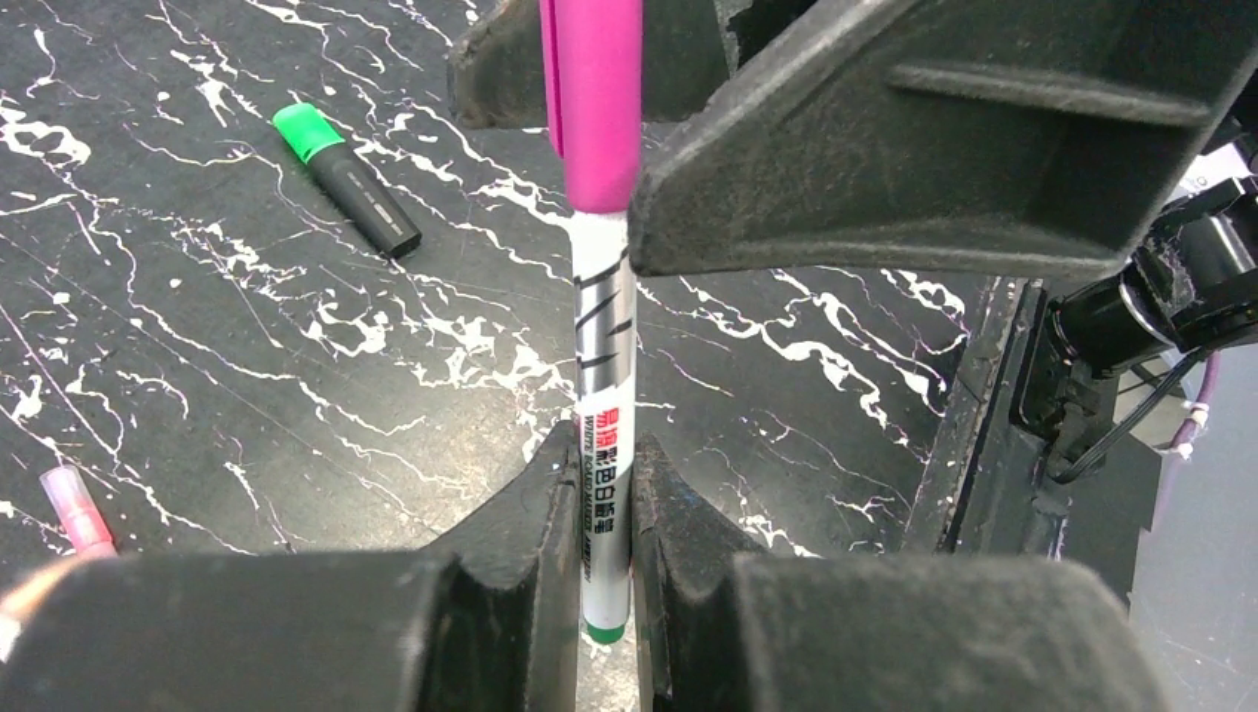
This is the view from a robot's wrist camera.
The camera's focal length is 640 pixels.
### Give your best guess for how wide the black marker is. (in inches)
1.1 inches

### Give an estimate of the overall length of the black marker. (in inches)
4.4 inches

